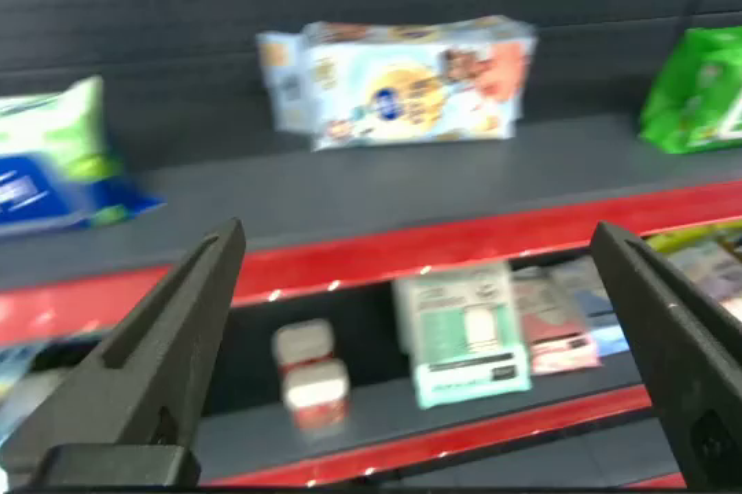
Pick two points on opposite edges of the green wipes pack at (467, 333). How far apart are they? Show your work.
True size ≈ 18.4 cm
Edge pixels: (404, 345), (517, 324)
Size in pixels = √((517 - 404)² + (345 - 324)²) = 115 px
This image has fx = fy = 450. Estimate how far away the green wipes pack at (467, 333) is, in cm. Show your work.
Depth = focal length × true size / size in pixels = 450 × 18.4 / 115 = 72.0 cm
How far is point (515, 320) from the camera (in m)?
0.726
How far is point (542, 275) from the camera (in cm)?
86.6
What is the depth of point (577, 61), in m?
0.654
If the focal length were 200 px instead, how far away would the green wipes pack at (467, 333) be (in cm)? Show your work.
Depth = focal length × true size / size in pixels = 200 × 18.4 / 115 = 32.0 cm
